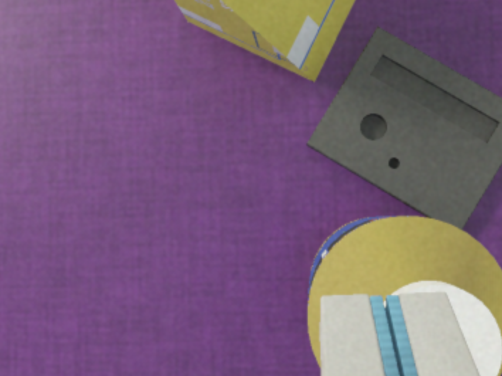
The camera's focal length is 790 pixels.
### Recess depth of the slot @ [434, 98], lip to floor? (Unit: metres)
0.004

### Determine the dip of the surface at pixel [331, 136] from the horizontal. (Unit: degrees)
0

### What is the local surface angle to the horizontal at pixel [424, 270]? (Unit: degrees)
62

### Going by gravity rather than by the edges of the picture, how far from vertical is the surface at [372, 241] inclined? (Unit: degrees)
28

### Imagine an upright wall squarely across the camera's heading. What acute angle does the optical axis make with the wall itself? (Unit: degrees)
5

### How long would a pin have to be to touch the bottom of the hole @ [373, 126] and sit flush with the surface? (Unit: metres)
0.008

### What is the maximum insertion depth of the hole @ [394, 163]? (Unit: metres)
0.009

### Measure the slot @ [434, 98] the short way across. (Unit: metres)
0.011

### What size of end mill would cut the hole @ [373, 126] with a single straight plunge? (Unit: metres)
0.012

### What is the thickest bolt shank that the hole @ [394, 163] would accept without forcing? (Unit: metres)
0.005

